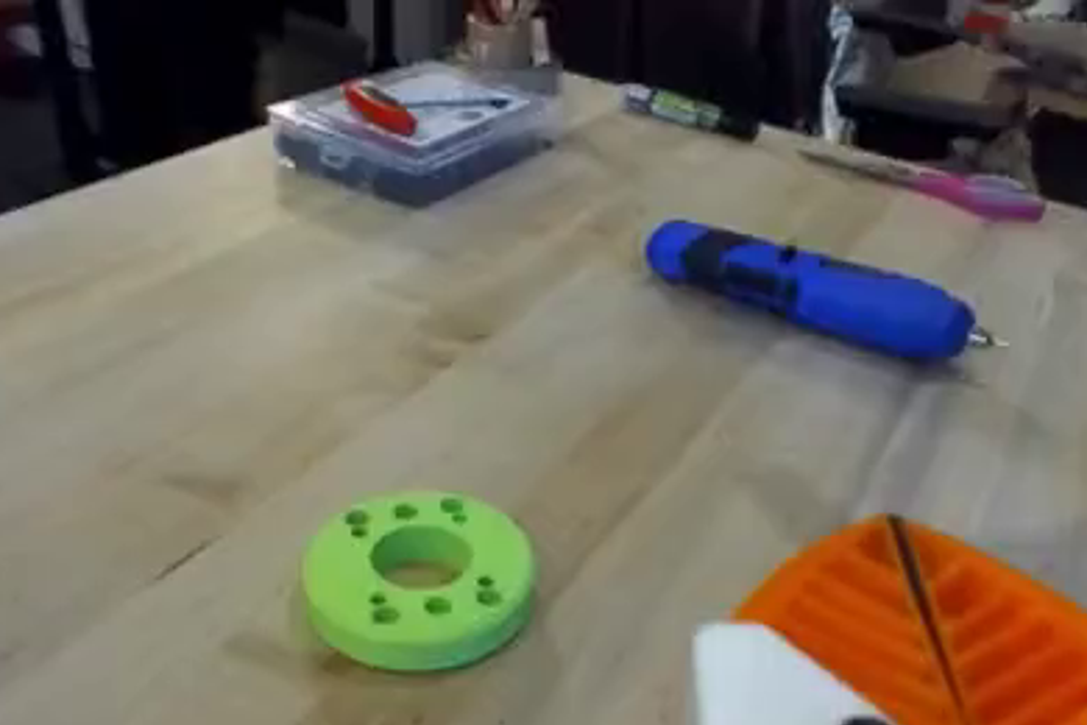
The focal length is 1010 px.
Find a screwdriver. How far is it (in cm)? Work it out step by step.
Pixel: (812, 288)
Endpoints: (646, 252), (978, 336)
Span in the image = √((978 - 646)² + (336 - 252)²) = 342 px
True span ≈ 21.1 cm
Distance from the camera = focal length × true span / span in the image = 1010 × 21.1 / 342 = 62.3 cm
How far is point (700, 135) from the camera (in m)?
0.911
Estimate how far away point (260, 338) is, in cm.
54.4
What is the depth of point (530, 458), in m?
0.489
